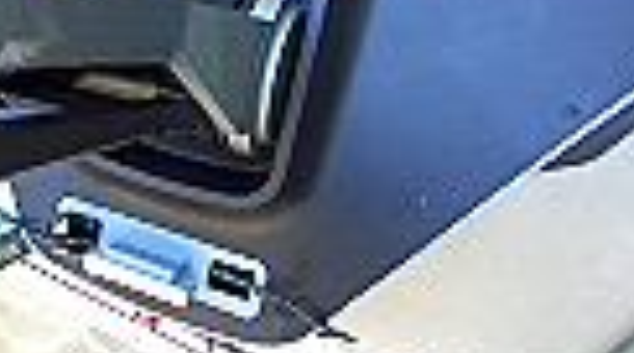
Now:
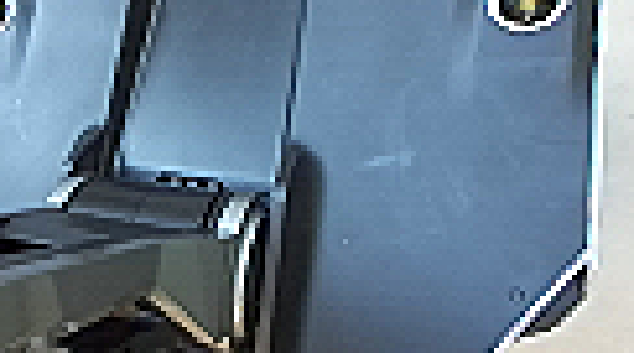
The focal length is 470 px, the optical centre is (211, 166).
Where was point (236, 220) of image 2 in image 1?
[272, 8]
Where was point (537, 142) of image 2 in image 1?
out of view
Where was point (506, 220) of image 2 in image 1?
[581, 30]
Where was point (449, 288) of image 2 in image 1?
[496, 103]
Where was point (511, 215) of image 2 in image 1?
[589, 24]
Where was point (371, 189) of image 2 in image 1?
out of view
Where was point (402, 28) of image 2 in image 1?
out of view
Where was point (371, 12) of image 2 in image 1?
out of view
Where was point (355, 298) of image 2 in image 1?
[391, 109]
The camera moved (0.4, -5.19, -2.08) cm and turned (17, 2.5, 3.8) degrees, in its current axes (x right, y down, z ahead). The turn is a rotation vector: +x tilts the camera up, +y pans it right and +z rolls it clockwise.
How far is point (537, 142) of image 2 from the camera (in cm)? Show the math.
Match in image 1: out of view, so can't triangulate
Estimated depth ≈ 36.1 cm
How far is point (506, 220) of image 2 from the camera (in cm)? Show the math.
Match in image 1: (581, 30)
Lens distortion: small
With the camera's turn undone = (581, 30) rotated by (-17, -2.5, -3.8) degrees = (529, 153)
Shift in y = 153 - 220 = -67 px
Pixels from centre = 153 - 166 = -13 px
Depth = (focal length · move down - pixels from centre · move ahead) / shift = (470 · (-5.19) - (-13) · (-2.08)) / (-67) = (-2439.3 - 27.04) / (-67) = -2466.34 / (-67) = 36.8 cm
